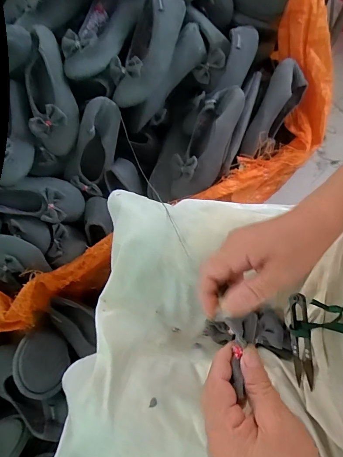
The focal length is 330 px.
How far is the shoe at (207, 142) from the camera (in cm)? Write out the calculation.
Opposite edges: (226, 88), (185, 197)
Actual span parallel to the image plane ≈ 23.1 cm
Span in the image = √((226 - 185)² + (197 - 88)²) = 116 px
Distance = focal length · actual span / span in the image = 330 · 23.1 / 116 = 65.7 cm
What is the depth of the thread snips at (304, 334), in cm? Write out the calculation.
Opposite edges: (299, 293), (311, 390)
Actual span parallel to the image plane ≈ 10.8 cm
Span in the image = √((311 - 299)² + (390 - 293)²) = 98 px
Distance = focal length · actual span / span in the image = 330 · 10.8 / 98 = 36.4 cm
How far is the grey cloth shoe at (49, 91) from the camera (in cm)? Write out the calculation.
Opposite edges: (45, 26), (55, 156)
Actual span parallel to the image plane ≈ 26.3 cm
Span in the image = √((55 - 45)² + (156 - 26)²) = 130 px
Distance = focal length · actual span / span in the image = 330 · 26.3 / 130 = 66.8 cm
